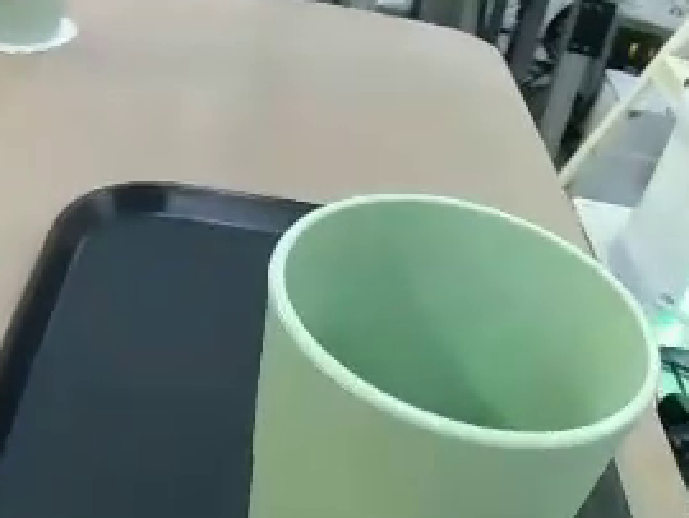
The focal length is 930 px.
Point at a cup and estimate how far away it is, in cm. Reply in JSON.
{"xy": [427, 465], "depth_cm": 16.4}
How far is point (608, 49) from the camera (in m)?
2.026
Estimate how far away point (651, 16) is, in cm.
228.6
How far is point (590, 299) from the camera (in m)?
0.215
